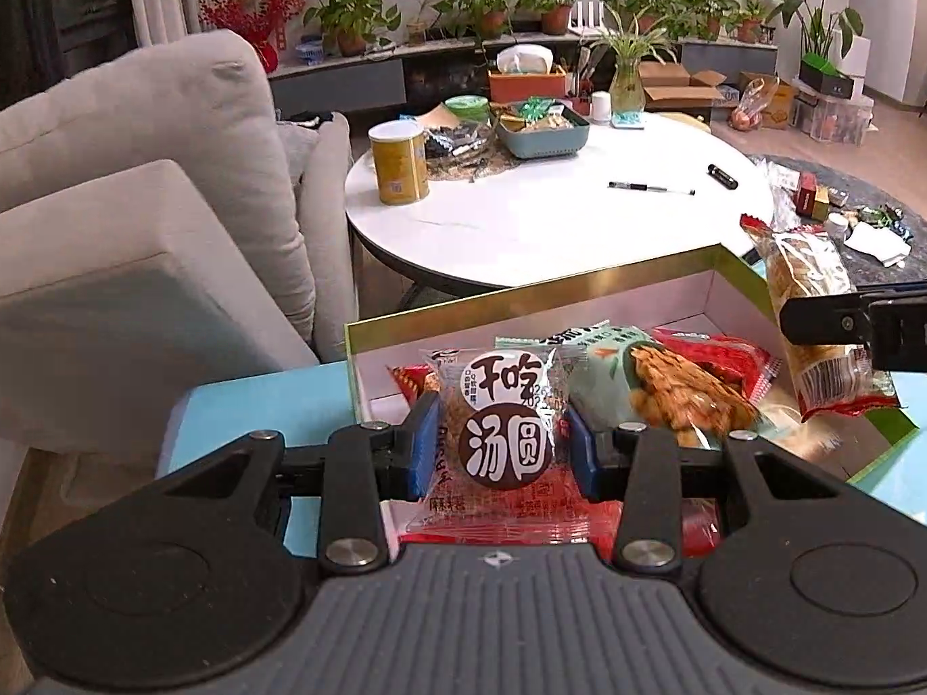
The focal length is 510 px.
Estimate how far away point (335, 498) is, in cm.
7.2
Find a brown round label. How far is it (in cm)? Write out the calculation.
Position in the image: (504, 449)
Endpoints: (458, 446), (552, 446)
Apparent size = 552 - 458 = 94 px
Physical size: about 2.5 cm
Depth = focal length * physical size / apparent size = 510 * 2.5 / 94 = 13.6 cm
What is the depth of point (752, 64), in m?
2.325
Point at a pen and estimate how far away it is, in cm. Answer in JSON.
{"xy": [635, 186], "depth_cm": 80.1}
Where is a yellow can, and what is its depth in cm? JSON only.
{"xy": [395, 140], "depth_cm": 72.6}
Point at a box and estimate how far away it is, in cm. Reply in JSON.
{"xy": [507, 88], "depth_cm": 105.7}
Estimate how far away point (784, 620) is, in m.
0.043
